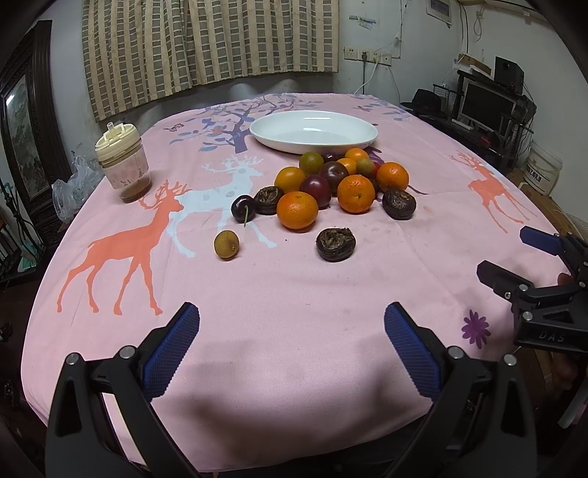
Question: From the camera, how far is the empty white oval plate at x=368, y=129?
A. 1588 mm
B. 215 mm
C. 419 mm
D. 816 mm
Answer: C.

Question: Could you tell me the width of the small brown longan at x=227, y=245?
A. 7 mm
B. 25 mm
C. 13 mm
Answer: B.

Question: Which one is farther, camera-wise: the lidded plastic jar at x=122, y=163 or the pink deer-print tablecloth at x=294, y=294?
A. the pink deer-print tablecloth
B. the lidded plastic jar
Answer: B.

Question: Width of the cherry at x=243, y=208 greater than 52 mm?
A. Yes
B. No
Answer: B.

